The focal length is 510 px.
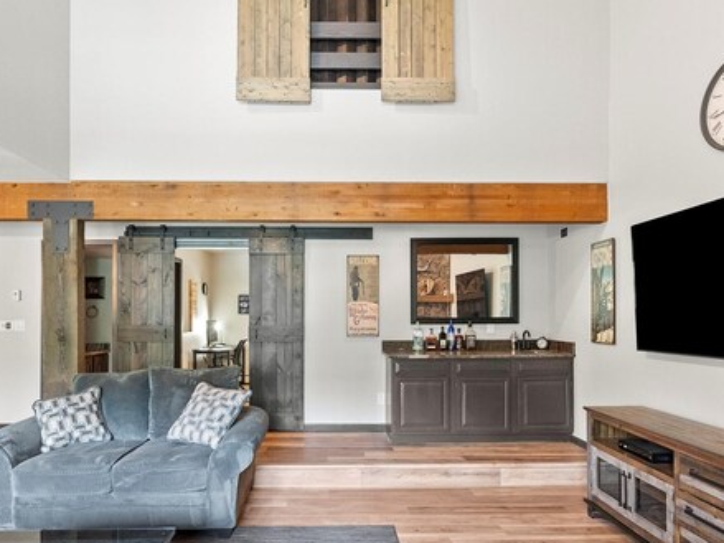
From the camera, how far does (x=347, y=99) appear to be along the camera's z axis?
14.7 feet

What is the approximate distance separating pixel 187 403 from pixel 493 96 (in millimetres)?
3602

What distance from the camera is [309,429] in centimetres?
531

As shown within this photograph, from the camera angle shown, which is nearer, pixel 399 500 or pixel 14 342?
pixel 399 500

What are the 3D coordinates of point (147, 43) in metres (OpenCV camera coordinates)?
(-1.84, -1.93, 4.41)

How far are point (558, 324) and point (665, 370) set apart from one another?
175 cm

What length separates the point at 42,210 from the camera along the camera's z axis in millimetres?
4260

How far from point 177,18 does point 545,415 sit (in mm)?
4930

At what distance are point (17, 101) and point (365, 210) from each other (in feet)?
8.89

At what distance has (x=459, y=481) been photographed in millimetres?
4149

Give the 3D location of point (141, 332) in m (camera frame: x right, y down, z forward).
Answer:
(-2.43, 0.68, 5.38)

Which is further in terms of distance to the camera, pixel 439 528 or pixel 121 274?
pixel 121 274

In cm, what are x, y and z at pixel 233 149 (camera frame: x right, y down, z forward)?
(-112, -104, 440)

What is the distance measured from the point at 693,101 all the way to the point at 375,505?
3.55 metres

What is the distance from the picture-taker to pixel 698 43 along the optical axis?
356 centimetres

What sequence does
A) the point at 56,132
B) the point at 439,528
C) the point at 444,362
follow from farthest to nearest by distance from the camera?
the point at 444,362, the point at 56,132, the point at 439,528

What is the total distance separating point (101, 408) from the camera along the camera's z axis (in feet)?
12.0

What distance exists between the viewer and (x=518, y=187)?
15.0 feet

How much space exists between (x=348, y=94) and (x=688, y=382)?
3353mm

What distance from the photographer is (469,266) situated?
5.68 m

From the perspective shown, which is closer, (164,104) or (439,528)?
(439,528)

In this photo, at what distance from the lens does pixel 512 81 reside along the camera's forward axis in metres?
4.60

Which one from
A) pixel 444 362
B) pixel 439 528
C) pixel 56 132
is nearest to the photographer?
pixel 439 528
